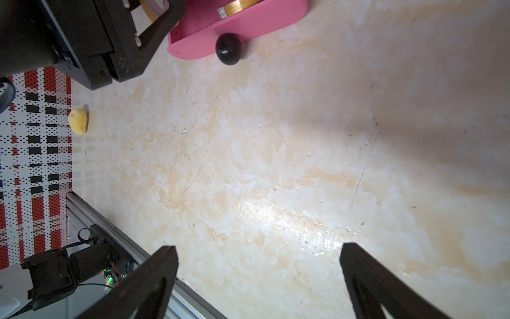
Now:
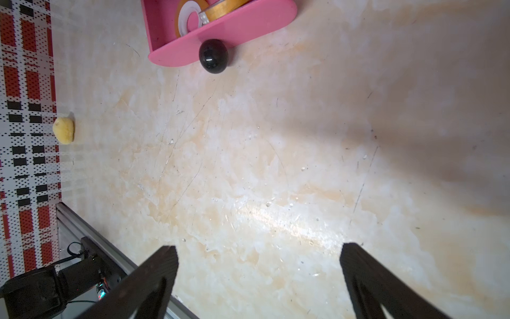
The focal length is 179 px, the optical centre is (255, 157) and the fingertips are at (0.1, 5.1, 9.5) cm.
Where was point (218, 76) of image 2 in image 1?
[231, 69]
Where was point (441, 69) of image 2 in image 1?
[438, 63]
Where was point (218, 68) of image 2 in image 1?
[232, 61]
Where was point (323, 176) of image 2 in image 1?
[328, 161]
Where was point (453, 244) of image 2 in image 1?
[445, 221]
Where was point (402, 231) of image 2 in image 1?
[399, 210]
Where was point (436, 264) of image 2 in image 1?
[430, 240]
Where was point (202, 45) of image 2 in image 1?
[219, 38]
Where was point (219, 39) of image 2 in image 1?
[235, 33]
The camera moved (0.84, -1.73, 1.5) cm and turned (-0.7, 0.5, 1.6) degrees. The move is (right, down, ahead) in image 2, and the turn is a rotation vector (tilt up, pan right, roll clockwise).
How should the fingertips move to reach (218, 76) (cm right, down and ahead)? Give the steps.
Same point in image 1: (231, 69)
Lens distortion: small
With the camera's turn undone = (231, 69) rotated by (0.7, -0.5, -1.6) degrees = (227, 67)
Parallax in x = 227 - 218 = 9 px, too small to triangulate
Estimated depth ≈ 22.1 cm
Right of the camera ≈ -4.6 cm
Down from the camera ≈ -9.3 cm
From the fingertips = (right, down, depth) - fingertips = (-4.6, -9.3, 22.1) - (0.1, 5.1, 9.5) = (-4.7, -14.4, 12.6) cm
Would the fingertips close on that exact spot? no
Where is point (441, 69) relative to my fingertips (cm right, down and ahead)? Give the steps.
Same point in image 1: (438, 63)
Lens distortion: small, but non-square pixels can throw off triangulation
Estimated depth ≈ 12.6 cm
Right of the camera ≈ 13.2 cm
Down from the camera ≈ -5.8 cm
From the fingertips = (right, down, depth) - fingertips = (13.2, -5.8, 12.6) - (0.1, 5.1, 9.5) = (13.1, -10.9, 3.1) cm
Would the fingertips close on that exact spot? no
